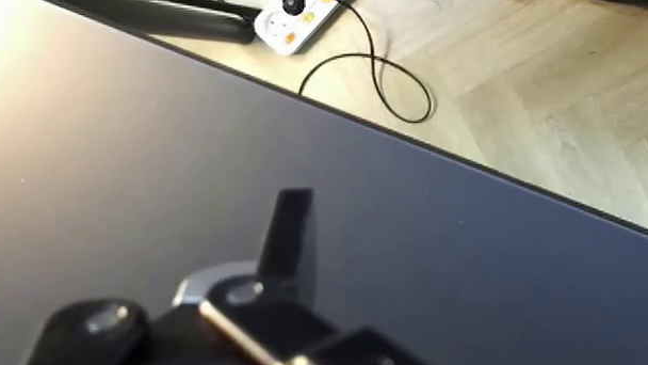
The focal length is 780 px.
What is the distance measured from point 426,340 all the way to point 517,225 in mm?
87

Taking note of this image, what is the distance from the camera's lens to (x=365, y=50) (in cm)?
125.3

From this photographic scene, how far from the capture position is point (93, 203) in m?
0.51

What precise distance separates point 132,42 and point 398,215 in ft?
0.65

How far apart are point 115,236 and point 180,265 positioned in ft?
0.15

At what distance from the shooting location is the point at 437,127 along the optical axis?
1.23 metres

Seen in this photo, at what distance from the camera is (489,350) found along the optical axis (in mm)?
452

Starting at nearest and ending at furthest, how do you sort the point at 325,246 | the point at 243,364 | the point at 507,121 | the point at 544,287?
the point at 243,364
the point at 544,287
the point at 325,246
the point at 507,121

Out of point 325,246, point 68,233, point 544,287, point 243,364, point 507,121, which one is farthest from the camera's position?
point 507,121

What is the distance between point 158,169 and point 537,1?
837 millimetres

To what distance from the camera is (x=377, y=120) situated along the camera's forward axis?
1259mm

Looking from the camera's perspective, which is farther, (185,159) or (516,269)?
(185,159)

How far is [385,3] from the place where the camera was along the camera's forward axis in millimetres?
1233

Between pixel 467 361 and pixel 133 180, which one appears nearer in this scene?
pixel 467 361

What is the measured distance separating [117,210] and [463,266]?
219 millimetres

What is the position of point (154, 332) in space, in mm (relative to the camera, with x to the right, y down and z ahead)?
(-24, 21, 115)

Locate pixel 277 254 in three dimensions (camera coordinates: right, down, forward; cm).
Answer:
(-0.7, 1.2, 13.1)

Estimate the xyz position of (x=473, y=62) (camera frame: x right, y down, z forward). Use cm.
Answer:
(23.5, -18.8, 120.3)

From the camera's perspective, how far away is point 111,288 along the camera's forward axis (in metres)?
0.51

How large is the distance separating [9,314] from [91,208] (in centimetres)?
9.3

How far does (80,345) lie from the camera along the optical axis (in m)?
0.10

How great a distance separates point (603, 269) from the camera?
430mm

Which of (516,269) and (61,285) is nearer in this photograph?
(516,269)
